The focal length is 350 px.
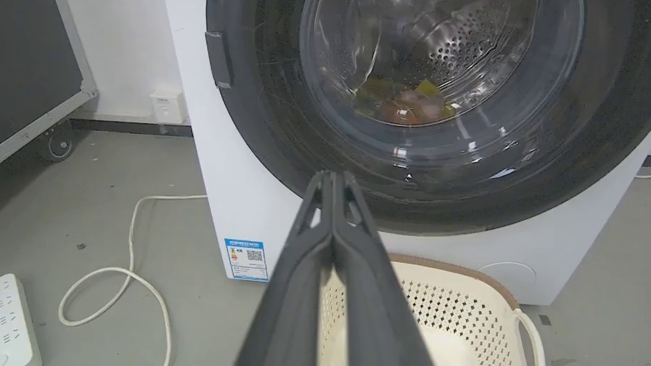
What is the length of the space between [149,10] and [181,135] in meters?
0.406

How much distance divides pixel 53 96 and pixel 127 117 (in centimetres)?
23.4

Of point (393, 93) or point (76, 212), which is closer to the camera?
point (393, 93)

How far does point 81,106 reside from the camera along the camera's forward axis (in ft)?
3.777

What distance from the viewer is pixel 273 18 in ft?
1.196

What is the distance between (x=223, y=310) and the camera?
2.186 feet

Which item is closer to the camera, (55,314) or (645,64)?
(645,64)

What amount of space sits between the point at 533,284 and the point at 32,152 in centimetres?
137.7

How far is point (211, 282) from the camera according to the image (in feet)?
2.345

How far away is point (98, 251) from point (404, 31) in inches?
31.15

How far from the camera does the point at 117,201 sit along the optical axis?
0.920 metres

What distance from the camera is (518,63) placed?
0.397 metres

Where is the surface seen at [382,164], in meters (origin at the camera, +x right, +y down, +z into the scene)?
(0.076, -0.024, 0.468)

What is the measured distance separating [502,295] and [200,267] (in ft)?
1.888

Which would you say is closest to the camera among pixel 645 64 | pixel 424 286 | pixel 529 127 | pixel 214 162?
pixel 645 64

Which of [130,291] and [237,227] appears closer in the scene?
[237,227]

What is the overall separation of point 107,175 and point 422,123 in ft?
3.092

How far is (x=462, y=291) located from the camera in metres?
0.565

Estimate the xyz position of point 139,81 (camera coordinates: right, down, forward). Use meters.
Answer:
(-0.588, -0.319, 1.076)

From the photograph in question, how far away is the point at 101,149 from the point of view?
3.690 ft

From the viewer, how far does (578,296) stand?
68.0cm

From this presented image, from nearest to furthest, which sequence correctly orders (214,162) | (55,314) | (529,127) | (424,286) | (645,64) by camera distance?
1. (645,64)
2. (529,127)
3. (214,162)
4. (424,286)
5. (55,314)

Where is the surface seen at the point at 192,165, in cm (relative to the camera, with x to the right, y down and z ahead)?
(-39.7, -5.2, 103.8)
